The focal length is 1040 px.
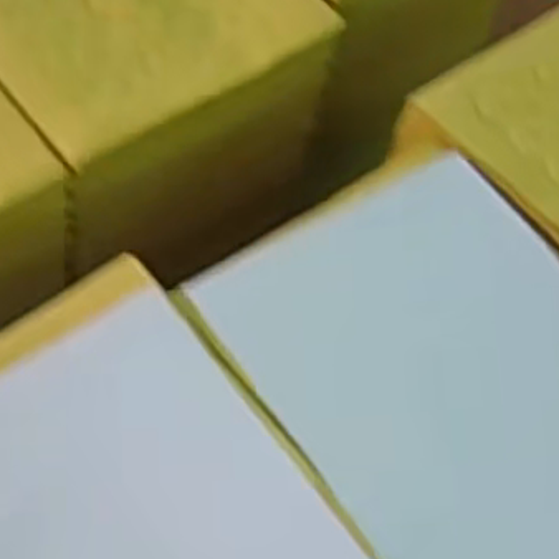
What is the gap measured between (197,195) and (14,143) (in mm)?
93

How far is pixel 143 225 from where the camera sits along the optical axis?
40.8cm

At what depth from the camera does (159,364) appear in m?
0.297

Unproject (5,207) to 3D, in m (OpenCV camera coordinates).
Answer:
(-0.090, -0.024, 0.341)

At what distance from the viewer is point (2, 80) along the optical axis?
36.0cm

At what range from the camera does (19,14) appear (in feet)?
1.233

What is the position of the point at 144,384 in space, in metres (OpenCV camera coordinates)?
(-0.038, 0.030, 0.294)

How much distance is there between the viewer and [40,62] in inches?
14.38

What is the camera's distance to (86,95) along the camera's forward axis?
361 millimetres

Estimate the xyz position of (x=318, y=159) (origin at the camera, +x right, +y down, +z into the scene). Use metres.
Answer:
(0.017, -0.052, 0.454)

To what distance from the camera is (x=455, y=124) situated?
36.3 centimetres

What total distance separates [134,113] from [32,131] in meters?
0.036

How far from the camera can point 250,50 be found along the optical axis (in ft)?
1.250

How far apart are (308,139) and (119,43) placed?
102mm

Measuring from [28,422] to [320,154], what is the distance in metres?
0.210

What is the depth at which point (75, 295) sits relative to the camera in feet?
1.019
